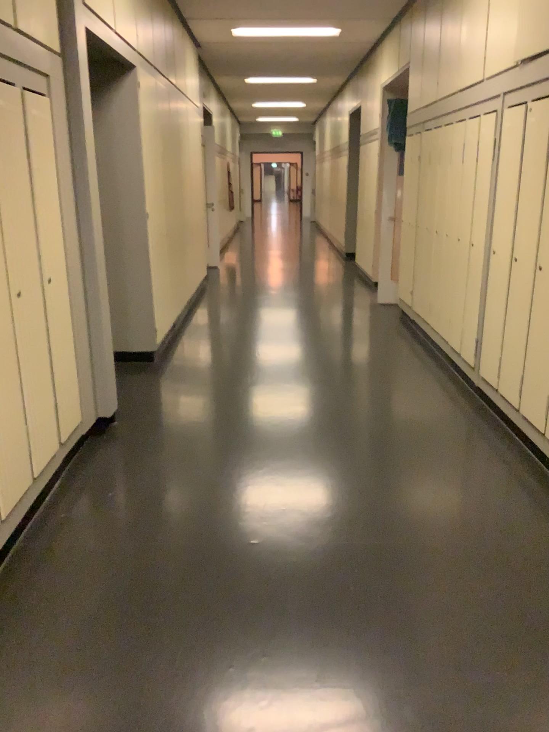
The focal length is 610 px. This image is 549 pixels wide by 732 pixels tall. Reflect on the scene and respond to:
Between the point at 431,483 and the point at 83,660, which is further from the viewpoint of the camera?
the point at 431,483

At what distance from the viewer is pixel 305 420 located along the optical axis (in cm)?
368

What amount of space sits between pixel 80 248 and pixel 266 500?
1536 millimetres

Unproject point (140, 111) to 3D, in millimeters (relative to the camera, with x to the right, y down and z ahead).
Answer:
(-945, -1748, 4328)

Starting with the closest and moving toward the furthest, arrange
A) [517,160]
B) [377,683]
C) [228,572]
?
[377,683] → [228,572] → [517,160]

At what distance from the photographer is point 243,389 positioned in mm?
4199

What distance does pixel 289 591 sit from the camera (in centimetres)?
217

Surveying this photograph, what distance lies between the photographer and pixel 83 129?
3000 millimetres

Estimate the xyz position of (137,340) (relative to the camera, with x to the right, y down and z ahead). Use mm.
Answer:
(-1053, -137, 4719)

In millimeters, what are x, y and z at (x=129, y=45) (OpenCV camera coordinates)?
(-940, -2028, 3963)

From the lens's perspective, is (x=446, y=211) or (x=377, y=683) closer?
(x=377, y=683)

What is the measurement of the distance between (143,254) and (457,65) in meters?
2.56

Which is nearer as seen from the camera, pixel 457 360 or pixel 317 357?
pixel 457 360

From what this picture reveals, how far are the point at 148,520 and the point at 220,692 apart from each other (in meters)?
0.98

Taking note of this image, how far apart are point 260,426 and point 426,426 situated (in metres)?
0.97

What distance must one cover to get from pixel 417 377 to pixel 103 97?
2.96m

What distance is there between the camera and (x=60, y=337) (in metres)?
2.82

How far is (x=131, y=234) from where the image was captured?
445 centimetres

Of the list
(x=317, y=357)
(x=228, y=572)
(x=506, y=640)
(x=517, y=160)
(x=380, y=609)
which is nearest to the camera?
(x=506, y=640)

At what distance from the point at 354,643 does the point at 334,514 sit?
76 cm

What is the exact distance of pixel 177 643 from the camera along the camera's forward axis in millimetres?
1924

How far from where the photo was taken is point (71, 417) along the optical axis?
297cm

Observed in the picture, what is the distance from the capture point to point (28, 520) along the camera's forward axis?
2520mm
